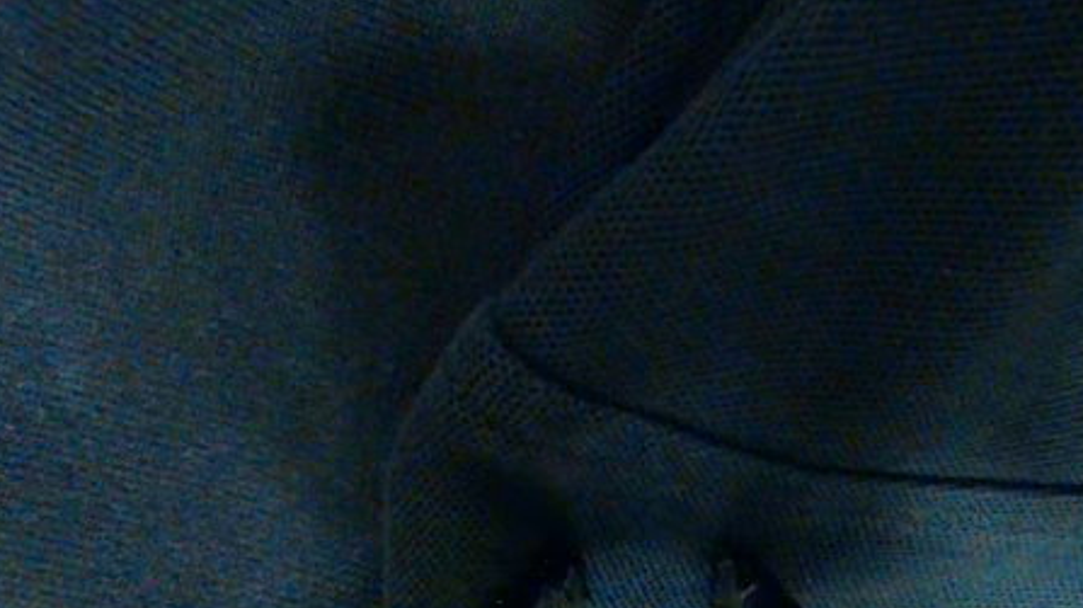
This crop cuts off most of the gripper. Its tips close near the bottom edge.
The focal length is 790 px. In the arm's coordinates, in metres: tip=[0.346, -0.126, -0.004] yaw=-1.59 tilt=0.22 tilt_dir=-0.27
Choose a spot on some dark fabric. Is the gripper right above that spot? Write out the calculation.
Dark fabric: at (648, 224)
Spot straight below the gripper: (640, 578)
Offset right in the picture ≈ 0.001 m
Offset up in the picture ≈ 0.044 m
Picture right, in the arm's axes = (cos(yaw), sin(yaw)) = (cos(-1.59), sin(-1.59)) = (-0.019, -1.000)
Picture up, in the arm's axes = (-sin(yaw), cos(yaw)) = (1.000, -0.019)
Move = offset right * picture right + offset up * picture up = 0.001 * (-0.019, -1.000) + 0.044 * (1.000, -0.019) = (0.044, -0.002) m
New position = tip + move = (0.346, -0.126) + (0.044, -0.002) = (0.390, -0.128) m
Distance to move = sqrt(0.044^2 + (-0.002)^2) = 0.044 m
Lined up (within 0.02 m)? 0.044 >= 0.02, so no
